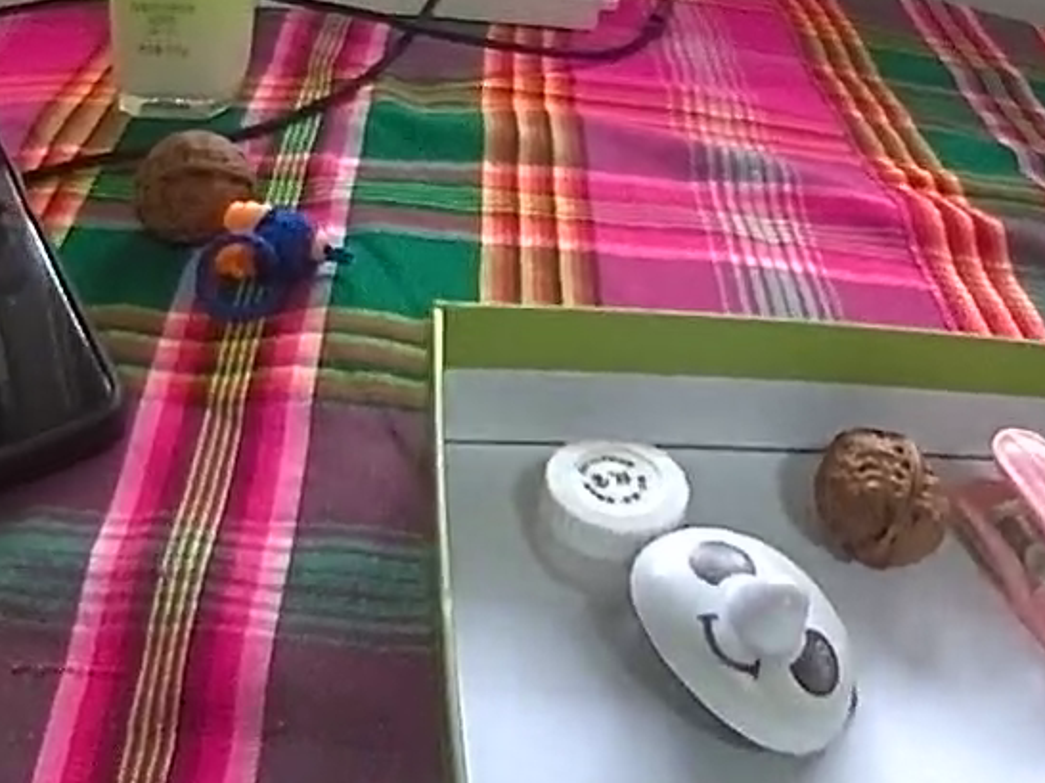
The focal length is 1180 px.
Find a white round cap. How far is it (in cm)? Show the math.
Pixel: (613, 498)
Endpoints: (544, 502), (688, 502)
Size in pixels = 688 - 544 = 144 px
Physical size: about 2.6 cm
Distance from the camera = focal length * physical size / size in pixels = 1180 * 2.6 / 144 = 21.3 cm
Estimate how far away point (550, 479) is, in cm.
21.1
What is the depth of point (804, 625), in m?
0.197
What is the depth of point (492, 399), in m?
0.233
